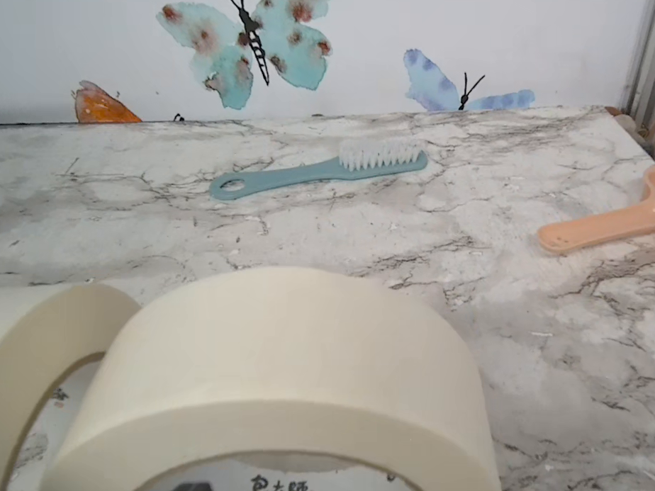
range to pixel (438, 122)	42.8 centimetres
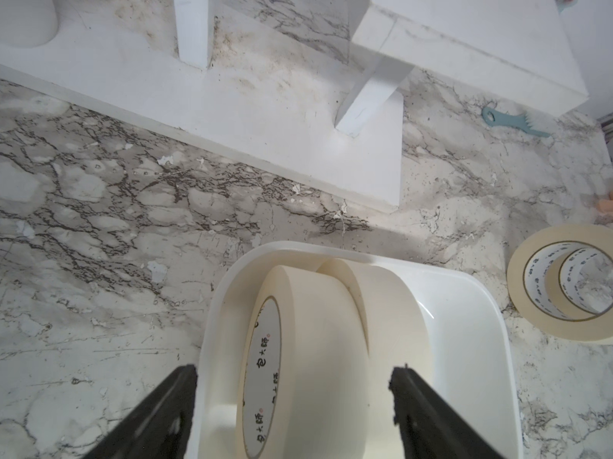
range to pixel (53, 227)	17.6 centimetres
